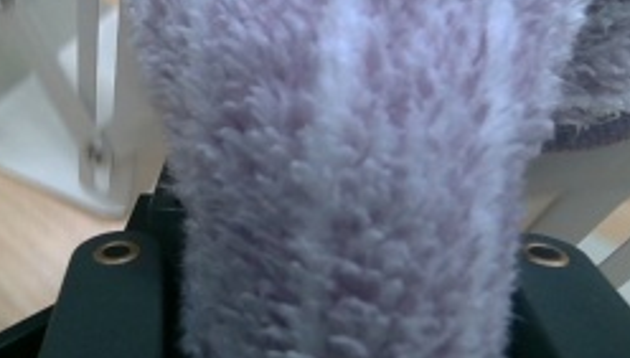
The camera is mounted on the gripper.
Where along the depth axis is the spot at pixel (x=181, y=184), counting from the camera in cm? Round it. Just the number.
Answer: 6
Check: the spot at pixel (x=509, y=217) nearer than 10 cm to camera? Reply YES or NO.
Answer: YES
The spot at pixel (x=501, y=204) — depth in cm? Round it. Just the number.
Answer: 6
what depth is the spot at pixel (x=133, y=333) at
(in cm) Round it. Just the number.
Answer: 6
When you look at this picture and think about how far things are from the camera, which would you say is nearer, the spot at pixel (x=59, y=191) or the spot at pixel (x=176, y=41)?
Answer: spot at pixel (x=176, y=41)
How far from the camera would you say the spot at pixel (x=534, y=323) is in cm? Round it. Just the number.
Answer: 7
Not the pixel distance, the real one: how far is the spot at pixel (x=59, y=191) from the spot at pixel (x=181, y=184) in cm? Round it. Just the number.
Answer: 18
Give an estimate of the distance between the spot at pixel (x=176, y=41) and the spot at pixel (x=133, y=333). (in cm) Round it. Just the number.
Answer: 3
